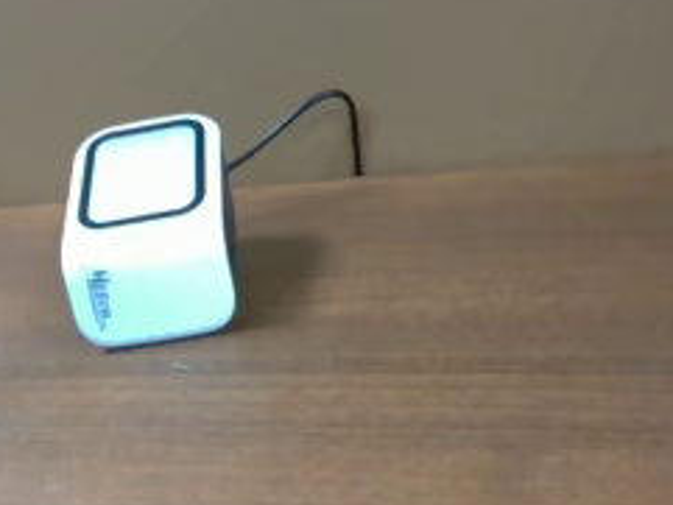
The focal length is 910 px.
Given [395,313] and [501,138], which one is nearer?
[395,313]

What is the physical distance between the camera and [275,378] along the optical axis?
1.459 feet

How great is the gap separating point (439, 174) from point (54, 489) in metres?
0.340

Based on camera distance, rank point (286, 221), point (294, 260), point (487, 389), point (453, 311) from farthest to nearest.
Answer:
point (286, 221) > point (294, 260) > point (453, 311) > point (487, 389)

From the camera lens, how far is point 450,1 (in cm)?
56.7

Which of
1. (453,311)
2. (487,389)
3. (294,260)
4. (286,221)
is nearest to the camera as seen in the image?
(487,389)

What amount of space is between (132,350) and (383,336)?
0.452 ft

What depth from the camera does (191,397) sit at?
0.442 meters

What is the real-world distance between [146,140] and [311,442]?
220 millimetres

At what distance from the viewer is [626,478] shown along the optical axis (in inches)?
13.84

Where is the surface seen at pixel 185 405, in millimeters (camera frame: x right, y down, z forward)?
(-73, 74, 435)

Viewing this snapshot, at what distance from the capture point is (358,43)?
0.591 m

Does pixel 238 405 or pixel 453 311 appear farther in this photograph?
pixel 453 311

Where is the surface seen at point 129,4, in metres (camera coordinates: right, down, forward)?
(-0.141, -0.169, 0.606)

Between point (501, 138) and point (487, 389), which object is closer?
point (487, 389)

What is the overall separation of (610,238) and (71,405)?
30.3cm

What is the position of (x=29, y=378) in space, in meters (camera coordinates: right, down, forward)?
(-0.166, 0.067, 0.481)

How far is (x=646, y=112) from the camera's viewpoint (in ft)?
1.905

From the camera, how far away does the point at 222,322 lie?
0.485 m

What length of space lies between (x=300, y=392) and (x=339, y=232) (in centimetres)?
16.1

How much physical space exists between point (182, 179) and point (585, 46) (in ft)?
0.863

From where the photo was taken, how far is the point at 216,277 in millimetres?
473

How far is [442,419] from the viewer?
1.305 feet
